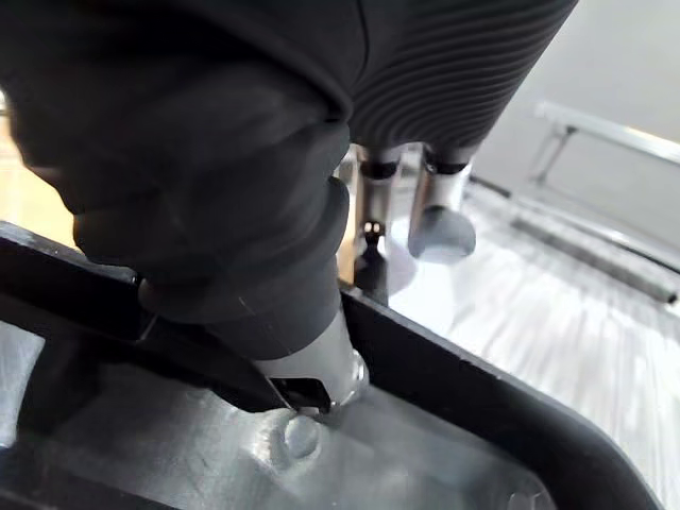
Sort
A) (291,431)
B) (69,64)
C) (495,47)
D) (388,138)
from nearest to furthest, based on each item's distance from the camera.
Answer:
(69,64) < (495,47) < (388,138) < (291,431)

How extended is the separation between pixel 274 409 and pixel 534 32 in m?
0.141

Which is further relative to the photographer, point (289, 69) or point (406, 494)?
point (406, 494)

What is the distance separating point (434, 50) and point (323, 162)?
0.033 m

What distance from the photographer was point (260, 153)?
52 mm

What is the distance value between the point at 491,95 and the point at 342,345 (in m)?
0.080

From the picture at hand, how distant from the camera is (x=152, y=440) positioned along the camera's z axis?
0.381ft

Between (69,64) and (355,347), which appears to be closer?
(69,64)

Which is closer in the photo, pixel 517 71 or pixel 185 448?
pixel 517 71

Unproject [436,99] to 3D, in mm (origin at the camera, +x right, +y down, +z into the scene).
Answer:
(26, -41, 79)

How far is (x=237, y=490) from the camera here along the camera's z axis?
119mm

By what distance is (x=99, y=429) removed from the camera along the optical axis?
4.43 inches

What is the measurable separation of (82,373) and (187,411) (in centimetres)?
4.1

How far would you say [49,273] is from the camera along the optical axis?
0.111 m

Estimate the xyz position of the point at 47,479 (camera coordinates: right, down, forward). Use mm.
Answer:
(-92, 69, 103)

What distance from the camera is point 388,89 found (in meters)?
0.075

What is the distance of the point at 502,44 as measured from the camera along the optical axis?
6.4 cm

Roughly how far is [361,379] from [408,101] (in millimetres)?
106

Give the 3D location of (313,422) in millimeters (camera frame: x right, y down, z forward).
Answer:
(-7, 65, 135)

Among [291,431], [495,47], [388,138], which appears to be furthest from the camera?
[291,431]

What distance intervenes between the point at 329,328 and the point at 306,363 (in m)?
0.012

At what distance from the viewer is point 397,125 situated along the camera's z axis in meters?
0.088

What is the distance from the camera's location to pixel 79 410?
0.371ft
